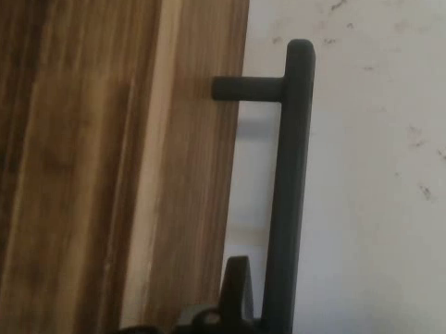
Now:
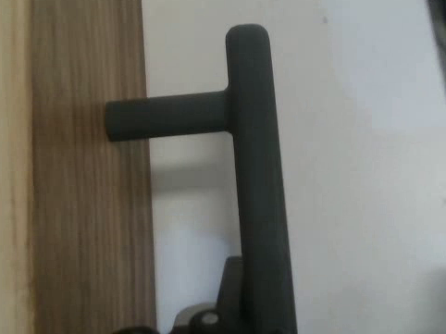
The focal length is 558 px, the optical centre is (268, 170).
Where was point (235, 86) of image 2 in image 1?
moved
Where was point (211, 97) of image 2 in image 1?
moved
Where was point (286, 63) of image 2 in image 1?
out of view
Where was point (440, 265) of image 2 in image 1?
out of view
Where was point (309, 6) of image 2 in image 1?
out of view
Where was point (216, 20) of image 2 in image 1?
out of view
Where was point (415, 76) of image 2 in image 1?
out of view
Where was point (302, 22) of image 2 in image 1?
out of view
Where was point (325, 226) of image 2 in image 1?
out of view
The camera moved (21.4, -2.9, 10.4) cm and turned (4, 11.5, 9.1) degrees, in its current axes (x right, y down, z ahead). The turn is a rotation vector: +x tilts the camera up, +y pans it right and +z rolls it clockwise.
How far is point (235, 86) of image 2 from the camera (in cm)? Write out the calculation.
Same point in image 1: it moved, so can't triangulate
Estimated depth ≈ 16.2 cm
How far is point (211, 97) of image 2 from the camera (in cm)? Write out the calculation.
Same point in image 1: it moved, so can't triangulate
Estimated depth ≈ 16.8 cm
